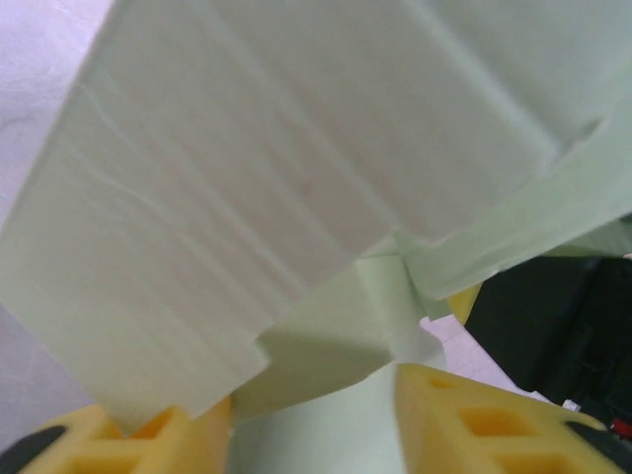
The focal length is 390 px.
### Compute the norm of the vector from pixel (512, 348) to pixel (418, 440). Report lengths in centimetres.
10.0

### Compute the norm of the vector from pixel (99, 332) to pixel (206, 252). Report lengths in centimetres.
2.5

### Compute the norm of the vector from pixel (461, 302) to pixel (357, 31). Report lengths in centimetres.
15.5

### I'd like the distance from the camera to pixel (512, 348). Report lengths in centimetres.
15.8

